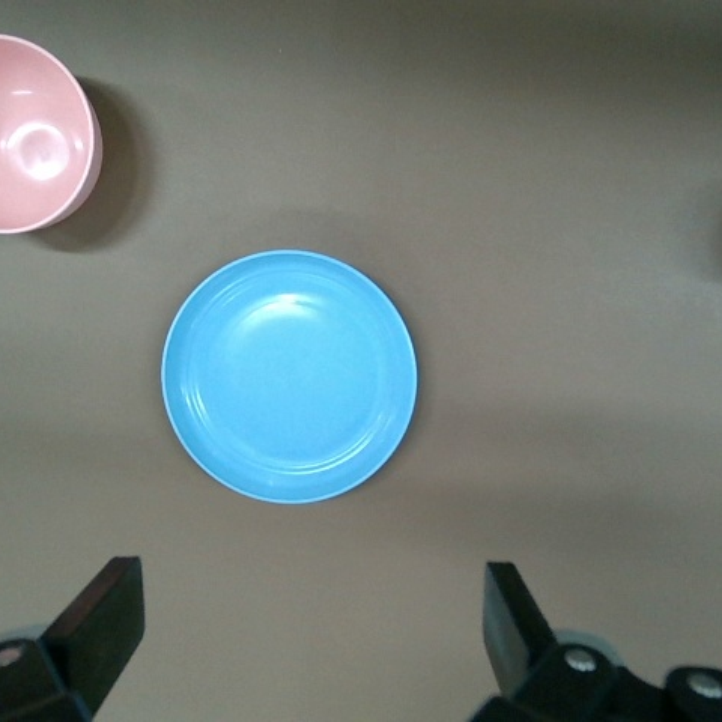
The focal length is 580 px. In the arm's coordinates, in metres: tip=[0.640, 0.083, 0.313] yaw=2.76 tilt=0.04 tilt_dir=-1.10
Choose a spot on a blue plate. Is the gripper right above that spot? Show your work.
Blue plate: at (291, 373)
Spot straight below the gripper: (352, 403)
Offset right in the picture: about -0.049 m
Offset up in the picture: about 0.026 m
Picture right, in the arm's axes = (cos(yaw), sin(yaw)) = (cos(2.76), sin(2.76)) = (-0.928, 0.372)
Picture up, in the arm's axes = (-sin(yaw), cos(yaw)) = (-0.372, -0.928)
Move = offset right * picture right + offset up * picture up = -0.049 * (-0.928, 0.372) + 0.026 * (-0.372, -0.928) = (0.036, -0.042) m
Target = tip + move = (0.640, 0.083) + (0.036, -0.042) = (0.676, 0.041) m
Length of the move = sqrt(0.036^2 + (-0.042)^2) = 0.055 m
Lined up (within 0.02 m)? 0.055 >= 0.02, so no
